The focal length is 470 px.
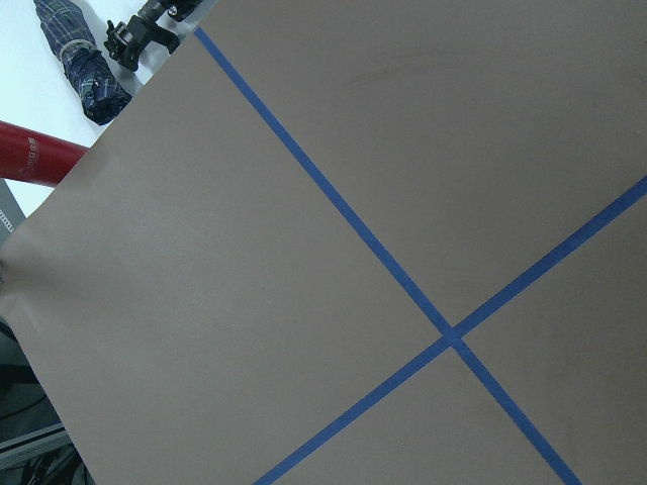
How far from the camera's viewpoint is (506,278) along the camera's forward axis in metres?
0.377

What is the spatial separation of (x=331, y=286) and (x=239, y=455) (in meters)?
0.187

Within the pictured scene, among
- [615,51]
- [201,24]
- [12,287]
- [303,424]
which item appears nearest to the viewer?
[615,51]

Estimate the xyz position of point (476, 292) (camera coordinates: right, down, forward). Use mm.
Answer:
(125, 39, 384)

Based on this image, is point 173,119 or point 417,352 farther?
point 173,119

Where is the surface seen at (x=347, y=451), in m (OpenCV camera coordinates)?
(0.020, 0.181, 0.414)

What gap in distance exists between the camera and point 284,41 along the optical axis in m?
0.458

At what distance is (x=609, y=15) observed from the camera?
362mm

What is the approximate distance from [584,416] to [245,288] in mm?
305

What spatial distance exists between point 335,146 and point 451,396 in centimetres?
24.1

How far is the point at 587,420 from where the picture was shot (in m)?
0.352

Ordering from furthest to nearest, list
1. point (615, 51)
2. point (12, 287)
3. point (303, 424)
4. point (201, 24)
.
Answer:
point (12, 287) → point (201, 24) → point (303, 424) → point (615, 51)

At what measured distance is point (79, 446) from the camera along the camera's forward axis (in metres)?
0.516

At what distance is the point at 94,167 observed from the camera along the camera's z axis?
0.531m

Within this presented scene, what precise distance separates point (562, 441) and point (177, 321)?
0.362 meters

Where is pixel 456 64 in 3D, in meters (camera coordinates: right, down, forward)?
(0.113, -0.154, 0.400)

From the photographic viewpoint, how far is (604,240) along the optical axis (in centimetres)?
35.5

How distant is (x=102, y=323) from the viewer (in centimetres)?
51.5

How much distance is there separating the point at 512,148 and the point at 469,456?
0.826ft

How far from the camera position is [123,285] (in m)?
0.508

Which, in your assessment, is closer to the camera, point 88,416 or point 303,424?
point 303,424

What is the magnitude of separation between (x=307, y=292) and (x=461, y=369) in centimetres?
14.8
